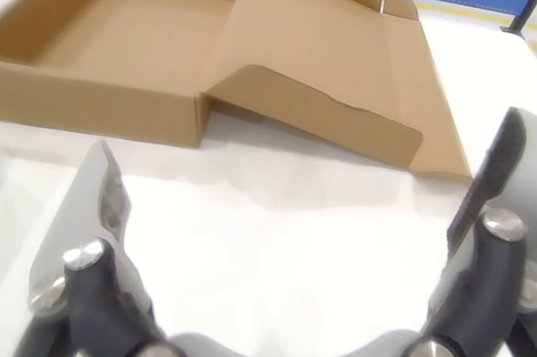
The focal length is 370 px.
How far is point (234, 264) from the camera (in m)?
0.275
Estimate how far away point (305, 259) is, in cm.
28.4
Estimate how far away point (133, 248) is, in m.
0.272
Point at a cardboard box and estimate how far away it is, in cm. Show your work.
Pixel: (139, 30)
Endpoints: (8, 9), (431, 60)
Size in the image = √((431 − 8)² + (60 − 9)²) = 426 px
Real size ≈ 49.0 cm
Depth = focal length × real size / size in the image = 370 × 49.0 / 426 = 42.6 cm
